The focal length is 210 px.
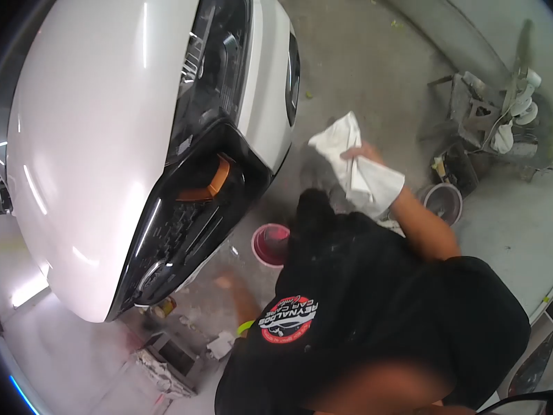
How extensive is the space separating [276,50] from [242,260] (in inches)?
58.50

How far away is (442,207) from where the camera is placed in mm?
970

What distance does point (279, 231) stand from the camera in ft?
4.552

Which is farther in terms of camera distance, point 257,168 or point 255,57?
point 257,168

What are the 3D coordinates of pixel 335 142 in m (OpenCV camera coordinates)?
(0.122, -0.137, 0.419)

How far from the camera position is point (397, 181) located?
0.360 metres

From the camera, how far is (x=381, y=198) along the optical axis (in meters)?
0.378

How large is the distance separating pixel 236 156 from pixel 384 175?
13.42 inches

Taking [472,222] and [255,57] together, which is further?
[472,222]

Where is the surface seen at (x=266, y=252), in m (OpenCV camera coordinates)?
(-0.063, 0.288, 1.337)

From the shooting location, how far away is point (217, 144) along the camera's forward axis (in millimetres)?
420

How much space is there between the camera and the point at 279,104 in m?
0.514

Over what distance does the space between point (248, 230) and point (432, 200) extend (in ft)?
4.176

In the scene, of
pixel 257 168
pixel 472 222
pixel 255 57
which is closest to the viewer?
pixel 255 57

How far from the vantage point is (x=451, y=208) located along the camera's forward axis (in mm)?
927

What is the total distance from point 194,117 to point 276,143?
0.264 meters

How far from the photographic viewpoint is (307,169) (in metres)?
1.276

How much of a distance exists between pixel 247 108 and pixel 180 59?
0.202 metres

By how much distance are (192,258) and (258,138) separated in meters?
0.482

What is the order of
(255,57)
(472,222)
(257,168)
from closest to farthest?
(255,57) → (257,168) → (472,222)

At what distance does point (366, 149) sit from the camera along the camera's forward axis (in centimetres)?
37.5

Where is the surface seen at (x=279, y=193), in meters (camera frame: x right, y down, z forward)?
(0.022, -0.092, 1.404)
